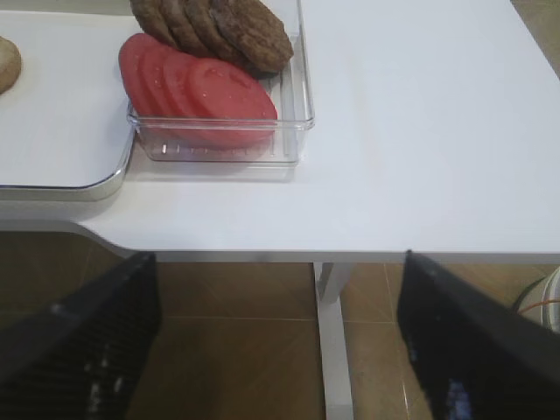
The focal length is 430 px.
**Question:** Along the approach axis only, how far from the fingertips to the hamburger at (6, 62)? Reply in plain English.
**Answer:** That'd be 10.8 in.

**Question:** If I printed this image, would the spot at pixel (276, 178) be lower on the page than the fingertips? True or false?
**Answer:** False.

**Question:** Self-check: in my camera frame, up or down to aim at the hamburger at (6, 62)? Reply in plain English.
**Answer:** Needs to go up.

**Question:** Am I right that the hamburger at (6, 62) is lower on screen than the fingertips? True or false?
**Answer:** False.

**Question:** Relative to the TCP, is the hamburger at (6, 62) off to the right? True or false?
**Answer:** false

